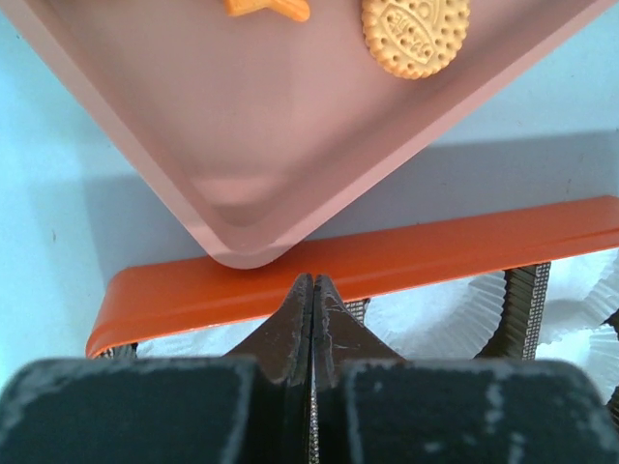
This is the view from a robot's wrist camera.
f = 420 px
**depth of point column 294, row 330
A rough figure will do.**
I'd estimate 9cm.

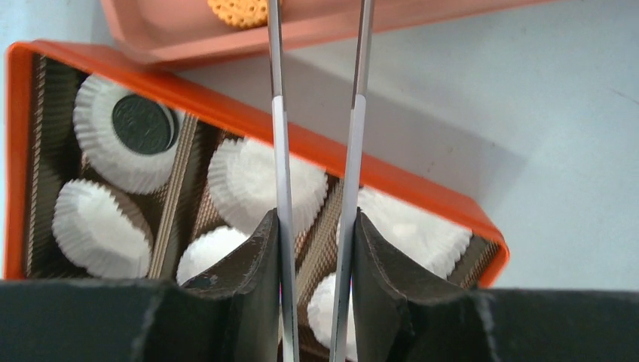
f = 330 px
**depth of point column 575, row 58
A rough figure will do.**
I'd estimate 20cm.

